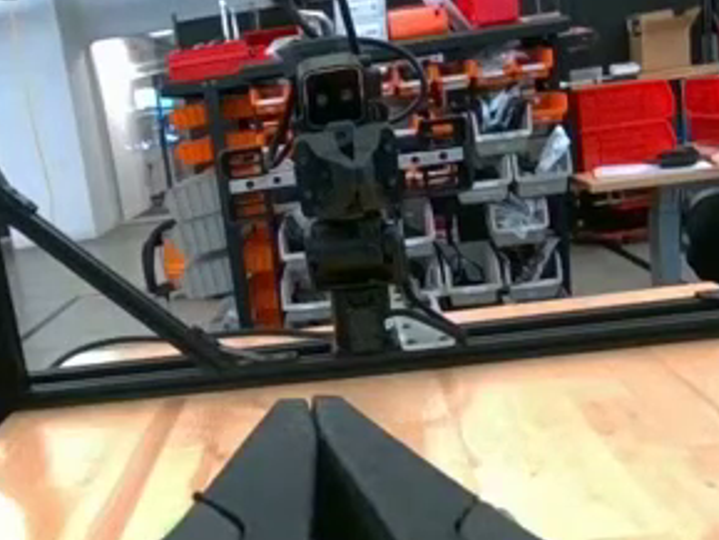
**Question:** From this vantage point, how far off is the spot at x=700, y=177 in m?
**Answer:** About 2.23 m

**Question:** Seen from the camera, which is farther off, the spot at x=83, y=138 or the spot at x=202, y=195?
**Answer:** The spot at x=83, y=138

**Question:** Who's farther from the camera here, the spot at x=409, y=441 or the spot at x=215, y=536?
**Answer:** The spot at x=409, y=441

**Question:** Please tell me the depth of the spot at x=434, y=48 as seen from the camera. (Unit: m)
**Answer:** About 2.21 m

